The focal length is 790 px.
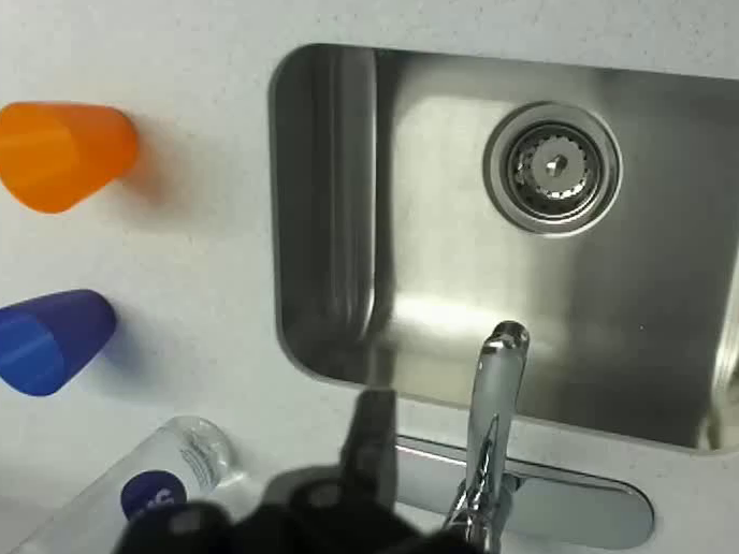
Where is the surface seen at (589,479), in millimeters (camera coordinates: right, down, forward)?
(172, 159, 598)

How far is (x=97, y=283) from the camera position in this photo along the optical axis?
0.71 meters

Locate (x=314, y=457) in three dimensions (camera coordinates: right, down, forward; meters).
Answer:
(-0.047, 0.158, 0.686)

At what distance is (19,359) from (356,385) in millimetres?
265

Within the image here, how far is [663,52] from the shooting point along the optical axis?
18.75 inches

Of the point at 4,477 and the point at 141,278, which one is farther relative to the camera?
the point at 4,477

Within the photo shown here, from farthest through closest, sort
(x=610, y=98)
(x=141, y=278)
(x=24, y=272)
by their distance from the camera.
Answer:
(x=24, y=272) → (x=141, y=278) → (x=610, y=98)

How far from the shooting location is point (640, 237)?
2.194 feet

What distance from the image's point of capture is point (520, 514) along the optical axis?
62.9 cm

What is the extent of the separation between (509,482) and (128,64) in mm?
434

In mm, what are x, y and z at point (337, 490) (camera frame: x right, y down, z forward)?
(-5, 32, 116)

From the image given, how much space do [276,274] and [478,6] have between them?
25.8 centimetres

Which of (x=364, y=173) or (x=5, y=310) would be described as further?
(x=364, y=173)

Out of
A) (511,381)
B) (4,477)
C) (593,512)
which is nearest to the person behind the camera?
(511,381)

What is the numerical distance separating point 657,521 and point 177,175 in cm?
46.3

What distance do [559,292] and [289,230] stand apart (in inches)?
9.94

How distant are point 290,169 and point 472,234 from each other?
0.18 m

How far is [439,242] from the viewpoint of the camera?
0.74 meters

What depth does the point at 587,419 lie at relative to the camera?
24.47 inches

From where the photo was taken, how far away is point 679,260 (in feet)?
2.16

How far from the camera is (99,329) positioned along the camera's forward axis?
0.69 m

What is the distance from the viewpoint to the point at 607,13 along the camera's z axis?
0.48 metres

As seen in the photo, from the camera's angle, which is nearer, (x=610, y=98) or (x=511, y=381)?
(x=511, y=381)
